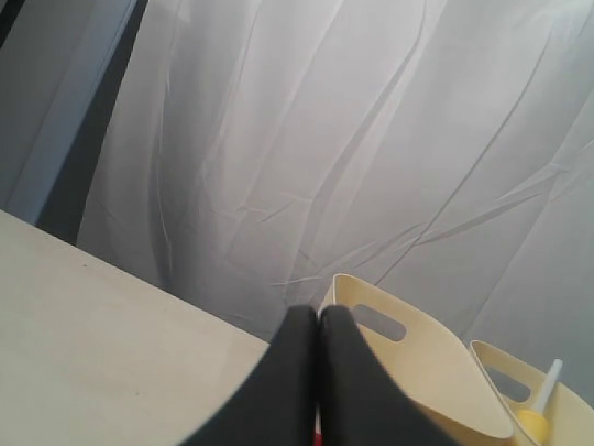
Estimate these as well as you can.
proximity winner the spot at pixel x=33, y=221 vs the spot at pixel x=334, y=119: the spot at pixel x=334, y=119
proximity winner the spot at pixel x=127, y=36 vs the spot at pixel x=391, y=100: the spot at pixel x=391, y=100
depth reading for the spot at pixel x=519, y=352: 86.1 centimetres
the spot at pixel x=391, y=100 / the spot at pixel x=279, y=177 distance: 20.4 centimetres
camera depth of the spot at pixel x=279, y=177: 83.7 centimetres
